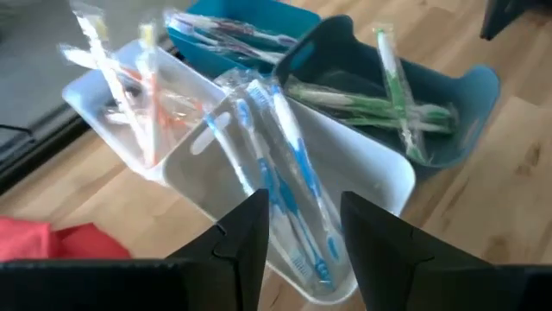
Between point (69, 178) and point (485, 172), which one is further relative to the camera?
point (69, 178)

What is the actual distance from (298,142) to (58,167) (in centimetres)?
31.7

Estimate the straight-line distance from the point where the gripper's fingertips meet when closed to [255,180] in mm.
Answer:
166

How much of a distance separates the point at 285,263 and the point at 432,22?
1.397ft

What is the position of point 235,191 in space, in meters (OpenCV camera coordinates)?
(-0.048, 0.038, 0.319)

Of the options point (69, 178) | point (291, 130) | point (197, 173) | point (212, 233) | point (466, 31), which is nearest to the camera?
point (212, 233)

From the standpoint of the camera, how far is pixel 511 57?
389 mm

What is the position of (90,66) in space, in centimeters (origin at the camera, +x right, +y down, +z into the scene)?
(-24.2, -11.8, 35.7)

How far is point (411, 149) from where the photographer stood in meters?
0.305

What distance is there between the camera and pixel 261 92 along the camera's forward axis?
0.928 feet

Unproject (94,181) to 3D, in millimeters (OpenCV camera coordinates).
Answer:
(-228, 30, 344)

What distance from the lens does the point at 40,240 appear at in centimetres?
27.7

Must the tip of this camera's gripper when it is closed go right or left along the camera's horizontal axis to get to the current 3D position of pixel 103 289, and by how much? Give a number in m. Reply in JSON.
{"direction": "left", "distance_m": 0.032}

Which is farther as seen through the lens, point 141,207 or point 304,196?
point 141,207

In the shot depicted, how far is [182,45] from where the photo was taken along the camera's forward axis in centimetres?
37.2

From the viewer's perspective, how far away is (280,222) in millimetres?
272

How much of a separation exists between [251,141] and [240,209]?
0.197 metres

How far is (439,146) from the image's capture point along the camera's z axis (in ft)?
1.036

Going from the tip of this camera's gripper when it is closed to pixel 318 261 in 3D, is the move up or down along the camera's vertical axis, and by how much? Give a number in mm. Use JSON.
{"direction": "down", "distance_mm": 81}

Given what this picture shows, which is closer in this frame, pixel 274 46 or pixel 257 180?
pixel 257 180

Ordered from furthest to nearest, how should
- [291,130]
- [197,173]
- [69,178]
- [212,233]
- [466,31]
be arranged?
[466,31]
[69,178]
[197,173]
[291,130]
[212,233]

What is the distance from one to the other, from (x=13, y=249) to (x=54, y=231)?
0.134 feet

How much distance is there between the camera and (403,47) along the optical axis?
415 millimetres

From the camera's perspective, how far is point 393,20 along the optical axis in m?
0.446

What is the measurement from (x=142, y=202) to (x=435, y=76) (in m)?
0.371

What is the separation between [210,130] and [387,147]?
0.548 feet

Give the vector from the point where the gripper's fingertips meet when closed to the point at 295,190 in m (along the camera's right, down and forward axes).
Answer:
(0.008, 0.015, 0.184)
